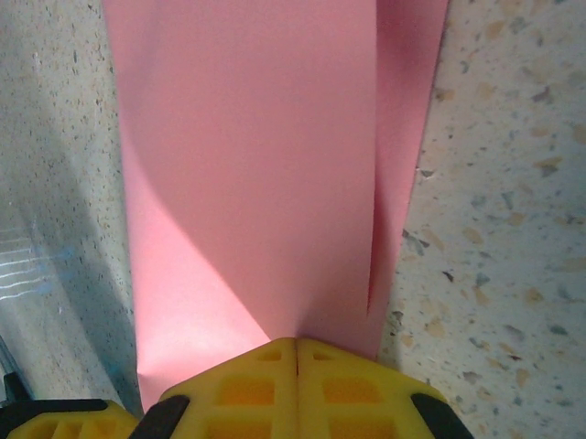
Q1. Compared with the point at x=56, y=121, is the paper near x=247, y=165 closer to the camera?
A1. Yes.

Q2. Compared with the point at x=37, y=369, is the point at x=532, y=224 closer to the camera?
A2. Yes.

Q3. Compared with the point at x=391, y=174, is the point at x=23, y=295 closer to the camera?
A3. No.

